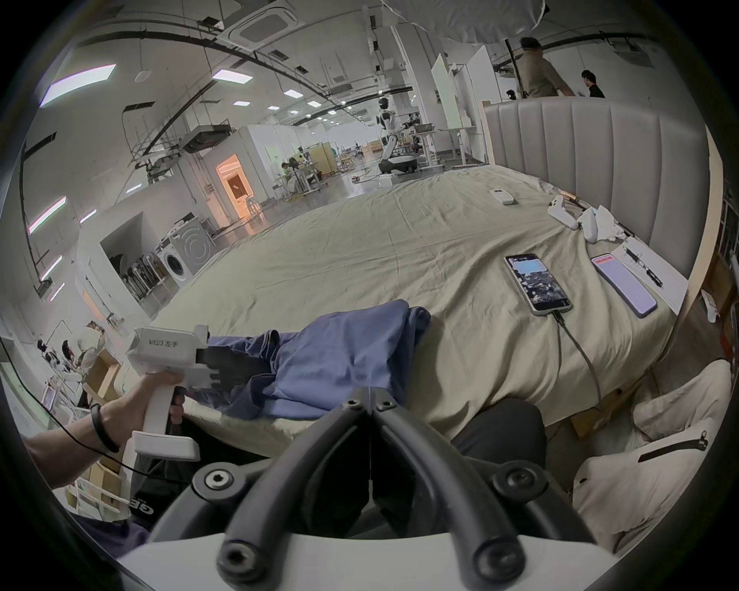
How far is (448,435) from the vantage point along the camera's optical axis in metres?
0.19

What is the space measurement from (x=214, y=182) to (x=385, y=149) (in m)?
6.32

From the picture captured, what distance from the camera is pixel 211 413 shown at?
280 mm

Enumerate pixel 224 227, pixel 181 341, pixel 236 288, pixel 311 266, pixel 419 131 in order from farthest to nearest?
pixel 224 227 > pixel 419 131 > pixel 236 288 > pixel 311 266 > pixel 181 341

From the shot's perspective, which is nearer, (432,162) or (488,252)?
(488,252)

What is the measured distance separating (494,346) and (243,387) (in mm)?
347

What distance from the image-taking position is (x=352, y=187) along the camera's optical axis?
13.263 ft

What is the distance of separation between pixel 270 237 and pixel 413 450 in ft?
3.68

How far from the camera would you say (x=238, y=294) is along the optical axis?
59.2cm

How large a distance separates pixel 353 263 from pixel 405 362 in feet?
1.06

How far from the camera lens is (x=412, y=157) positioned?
3.44 m

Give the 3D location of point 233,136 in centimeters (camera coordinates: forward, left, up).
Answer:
(496.1, 447.5, 520.2)

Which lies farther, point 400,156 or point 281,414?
point 400,156

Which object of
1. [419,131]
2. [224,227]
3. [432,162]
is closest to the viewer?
[419,131]

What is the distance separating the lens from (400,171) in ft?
11.56

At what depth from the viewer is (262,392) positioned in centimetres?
26.7

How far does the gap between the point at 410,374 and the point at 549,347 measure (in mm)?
186

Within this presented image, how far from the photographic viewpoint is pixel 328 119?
554.8 cm

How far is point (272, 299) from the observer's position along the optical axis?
0.50 m

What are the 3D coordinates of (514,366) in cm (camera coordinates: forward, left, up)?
(21.6, -17.4, -8.5)

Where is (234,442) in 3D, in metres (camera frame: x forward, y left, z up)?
(0.277, 0.238, -0.258)

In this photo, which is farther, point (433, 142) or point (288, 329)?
point (433, 142)

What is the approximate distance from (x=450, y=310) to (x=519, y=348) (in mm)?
119
